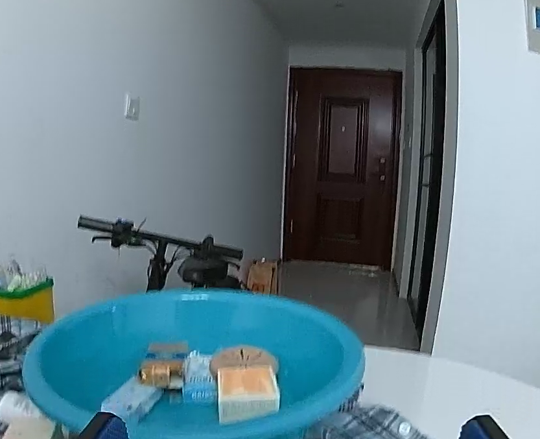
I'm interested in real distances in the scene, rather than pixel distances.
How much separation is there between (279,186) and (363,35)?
6.023ft

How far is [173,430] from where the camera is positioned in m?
0.225

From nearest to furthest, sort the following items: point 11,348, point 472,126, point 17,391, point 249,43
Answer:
point 17,391 < point 11,348 < point 472,126 < point 249,43

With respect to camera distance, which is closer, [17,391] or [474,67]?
[17,391]

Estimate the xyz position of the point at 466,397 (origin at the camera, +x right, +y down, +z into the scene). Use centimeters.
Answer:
(25.9, 22.4, 43.8)

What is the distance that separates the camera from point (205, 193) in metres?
2.319

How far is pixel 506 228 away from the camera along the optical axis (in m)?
1.430

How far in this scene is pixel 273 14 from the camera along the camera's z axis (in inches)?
130.63

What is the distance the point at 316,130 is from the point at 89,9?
3.333m

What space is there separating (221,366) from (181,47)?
1817 mm

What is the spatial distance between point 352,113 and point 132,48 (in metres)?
3.091

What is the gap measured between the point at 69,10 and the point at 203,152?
1276 millimetres

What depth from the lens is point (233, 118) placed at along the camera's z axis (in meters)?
2.698

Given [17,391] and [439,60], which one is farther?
[439,60]

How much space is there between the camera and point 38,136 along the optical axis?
1031 mm

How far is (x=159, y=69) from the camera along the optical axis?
1.690 meters

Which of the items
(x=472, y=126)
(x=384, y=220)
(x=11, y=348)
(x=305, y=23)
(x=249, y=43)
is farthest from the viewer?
(x=384, y=220)

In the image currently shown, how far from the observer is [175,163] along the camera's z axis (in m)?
1.938

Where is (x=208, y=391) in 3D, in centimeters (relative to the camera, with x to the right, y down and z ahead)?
(-7.2, 19.2, 41.8)

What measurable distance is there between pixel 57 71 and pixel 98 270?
0.725 metres

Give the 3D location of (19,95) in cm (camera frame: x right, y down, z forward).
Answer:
(-69.8, -38.7, 93.3)

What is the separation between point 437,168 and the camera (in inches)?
93.21
